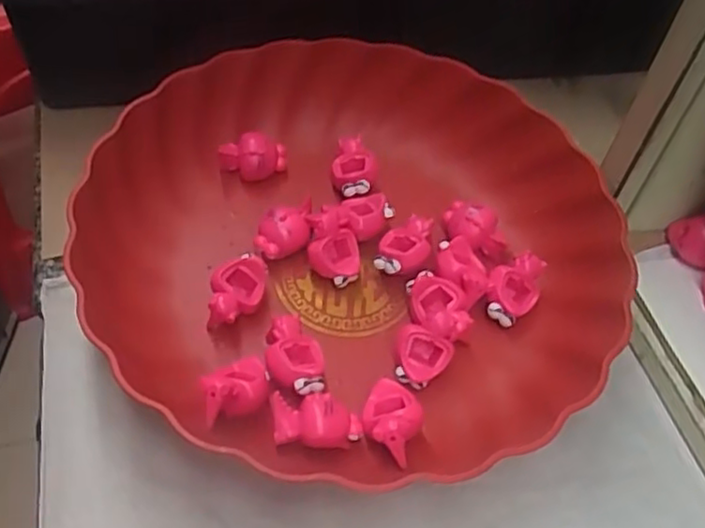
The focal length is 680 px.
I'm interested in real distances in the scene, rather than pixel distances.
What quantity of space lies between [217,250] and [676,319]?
0.222 metres

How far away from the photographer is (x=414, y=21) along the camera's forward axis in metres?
0.385

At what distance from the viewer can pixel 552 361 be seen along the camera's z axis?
0.313 meters

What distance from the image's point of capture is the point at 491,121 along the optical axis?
37.9 centimetres

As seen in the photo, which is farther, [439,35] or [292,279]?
[439,35]

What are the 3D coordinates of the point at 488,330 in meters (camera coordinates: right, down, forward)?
(0.065, 0.032, 0.333)

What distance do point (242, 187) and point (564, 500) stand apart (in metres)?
0.221

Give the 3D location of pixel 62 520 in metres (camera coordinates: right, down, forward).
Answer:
(-0.112, 0.099, 0.258)

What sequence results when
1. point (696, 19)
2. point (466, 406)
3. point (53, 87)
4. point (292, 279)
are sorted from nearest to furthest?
point (696, 19), point (466, 406), point (292, 279), point (53, 87)

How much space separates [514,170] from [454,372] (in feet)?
0.396

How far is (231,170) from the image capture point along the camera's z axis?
371 mm

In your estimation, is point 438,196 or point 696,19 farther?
point 438,196

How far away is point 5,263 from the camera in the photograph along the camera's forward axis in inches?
44.46

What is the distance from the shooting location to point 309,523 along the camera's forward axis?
269 mm

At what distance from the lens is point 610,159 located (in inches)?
13.12

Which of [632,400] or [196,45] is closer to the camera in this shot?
[632,400]

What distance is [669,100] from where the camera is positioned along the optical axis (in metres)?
0.289

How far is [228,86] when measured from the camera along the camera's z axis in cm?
36.9

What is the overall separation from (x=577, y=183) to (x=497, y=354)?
95mm

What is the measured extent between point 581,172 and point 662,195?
3.8 cm

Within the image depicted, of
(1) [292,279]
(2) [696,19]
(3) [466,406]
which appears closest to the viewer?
(2) [696,19]

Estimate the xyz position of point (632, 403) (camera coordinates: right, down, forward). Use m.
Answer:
(0.126, 0.063, 0.316)

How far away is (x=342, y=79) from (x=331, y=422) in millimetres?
205
